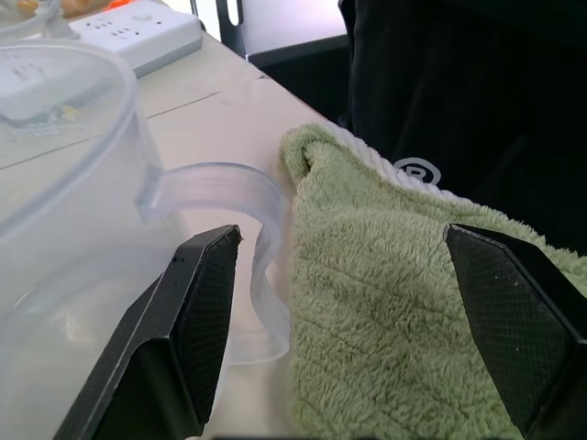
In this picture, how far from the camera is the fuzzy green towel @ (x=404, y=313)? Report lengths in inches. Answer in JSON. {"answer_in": 4.4}
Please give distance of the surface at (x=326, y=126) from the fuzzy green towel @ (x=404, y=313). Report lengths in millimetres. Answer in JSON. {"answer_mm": 117}
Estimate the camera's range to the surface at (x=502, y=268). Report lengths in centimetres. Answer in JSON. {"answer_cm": 7.4}
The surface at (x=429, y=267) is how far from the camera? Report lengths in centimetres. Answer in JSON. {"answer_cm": 11.6}
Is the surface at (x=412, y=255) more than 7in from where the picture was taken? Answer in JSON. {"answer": false}
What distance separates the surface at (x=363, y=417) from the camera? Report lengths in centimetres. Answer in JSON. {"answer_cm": 9.7}
